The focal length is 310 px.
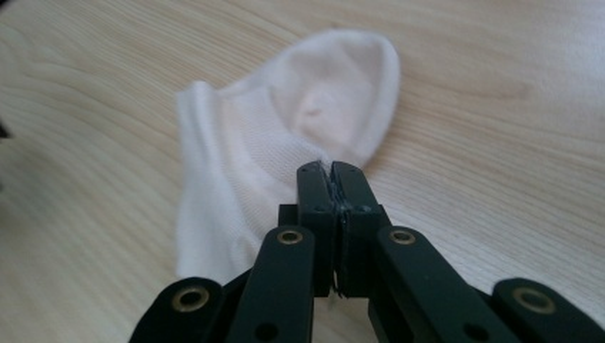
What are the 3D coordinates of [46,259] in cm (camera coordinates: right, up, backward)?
(-12.3, -4.3, -14.9)

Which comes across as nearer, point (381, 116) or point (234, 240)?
point (234, 240)

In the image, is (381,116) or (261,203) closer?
(261,203)

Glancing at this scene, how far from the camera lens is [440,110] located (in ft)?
0.431

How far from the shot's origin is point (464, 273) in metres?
0.106

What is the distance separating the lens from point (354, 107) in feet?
0.452

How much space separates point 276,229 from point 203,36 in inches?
6.20

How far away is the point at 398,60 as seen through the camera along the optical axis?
14.0cm

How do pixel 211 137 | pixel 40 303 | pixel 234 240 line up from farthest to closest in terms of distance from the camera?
1. pixel 40 303
2. pixel 211 137
3. pixel 234 240

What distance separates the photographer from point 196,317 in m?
0.051

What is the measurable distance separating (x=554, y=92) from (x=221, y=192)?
13.5 cm

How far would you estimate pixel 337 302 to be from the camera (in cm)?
11.1

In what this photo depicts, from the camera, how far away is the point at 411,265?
0.199 ft

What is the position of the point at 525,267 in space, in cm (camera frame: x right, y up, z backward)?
(7.4, -3.2, -10.2)

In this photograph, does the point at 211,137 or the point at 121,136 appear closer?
the point at 211,137

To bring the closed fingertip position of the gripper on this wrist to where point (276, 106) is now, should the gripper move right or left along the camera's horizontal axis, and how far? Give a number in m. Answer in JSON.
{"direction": "left", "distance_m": 0.019}

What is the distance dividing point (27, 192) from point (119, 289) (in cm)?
8.9

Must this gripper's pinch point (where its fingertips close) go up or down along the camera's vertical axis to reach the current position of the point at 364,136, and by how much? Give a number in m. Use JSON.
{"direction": "up", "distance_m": 0.021}

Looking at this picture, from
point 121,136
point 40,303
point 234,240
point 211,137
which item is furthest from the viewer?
point 121,136

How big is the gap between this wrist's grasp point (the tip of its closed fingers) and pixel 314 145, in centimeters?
1.7

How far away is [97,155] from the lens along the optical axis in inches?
6.60

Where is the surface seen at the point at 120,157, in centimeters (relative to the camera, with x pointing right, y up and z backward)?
(-9.6, 0.7, -16.3)

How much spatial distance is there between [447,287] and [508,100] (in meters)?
0.106

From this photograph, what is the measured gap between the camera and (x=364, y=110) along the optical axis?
0.136 metres

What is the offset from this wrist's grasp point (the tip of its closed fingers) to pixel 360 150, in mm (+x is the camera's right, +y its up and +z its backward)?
(15, 15, -15)

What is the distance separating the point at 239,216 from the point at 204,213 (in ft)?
0.057

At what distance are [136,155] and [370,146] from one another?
0.119 m
